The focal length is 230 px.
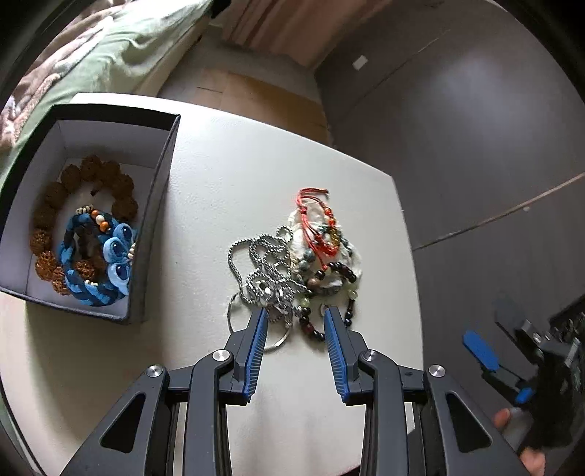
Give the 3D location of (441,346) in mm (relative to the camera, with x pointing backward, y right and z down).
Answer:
(-485, 404, 254)

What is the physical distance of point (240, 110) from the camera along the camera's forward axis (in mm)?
790

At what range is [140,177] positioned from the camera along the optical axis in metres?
0.126

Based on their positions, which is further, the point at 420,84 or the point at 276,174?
the point at 420,84

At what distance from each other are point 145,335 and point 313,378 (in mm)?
128

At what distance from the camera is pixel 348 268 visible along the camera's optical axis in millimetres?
202

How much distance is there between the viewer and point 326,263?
18.2 centimetres

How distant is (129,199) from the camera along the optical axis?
0.374 feet

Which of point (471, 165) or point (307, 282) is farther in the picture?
point (471, 165)

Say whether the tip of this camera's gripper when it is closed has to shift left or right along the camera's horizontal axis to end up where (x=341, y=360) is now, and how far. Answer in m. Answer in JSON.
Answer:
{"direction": "right", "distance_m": 0.018}

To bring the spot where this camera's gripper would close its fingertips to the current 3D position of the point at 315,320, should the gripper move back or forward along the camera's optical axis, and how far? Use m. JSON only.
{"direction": "forward", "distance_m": 0.047}

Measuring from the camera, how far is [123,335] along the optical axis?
102 mm

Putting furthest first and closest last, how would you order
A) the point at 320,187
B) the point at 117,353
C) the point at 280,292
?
the point at 320,187 > the point at 280,292 > the point at 117,353

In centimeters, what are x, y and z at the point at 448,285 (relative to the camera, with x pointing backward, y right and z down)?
(-50.0, 41.7, 8.5)

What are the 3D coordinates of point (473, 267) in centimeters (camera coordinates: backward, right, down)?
(-44.1, 45.8, 3.4)

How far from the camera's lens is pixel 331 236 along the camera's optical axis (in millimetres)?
195

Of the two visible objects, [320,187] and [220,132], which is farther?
[320,187]

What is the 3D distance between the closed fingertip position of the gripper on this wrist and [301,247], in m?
0.064

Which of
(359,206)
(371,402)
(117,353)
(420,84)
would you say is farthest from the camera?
(420,84)

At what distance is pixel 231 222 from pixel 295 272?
62mm

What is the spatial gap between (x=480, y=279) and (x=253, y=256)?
562 millimetres

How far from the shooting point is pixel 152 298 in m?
0.120

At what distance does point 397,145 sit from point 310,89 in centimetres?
80.3

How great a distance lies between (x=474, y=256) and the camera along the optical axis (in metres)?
0.442

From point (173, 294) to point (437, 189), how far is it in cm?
68.6

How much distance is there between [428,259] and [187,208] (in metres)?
0.626

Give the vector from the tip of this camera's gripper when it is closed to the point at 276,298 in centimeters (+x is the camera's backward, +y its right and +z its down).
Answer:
(-2.9, -1.2, -0.3)
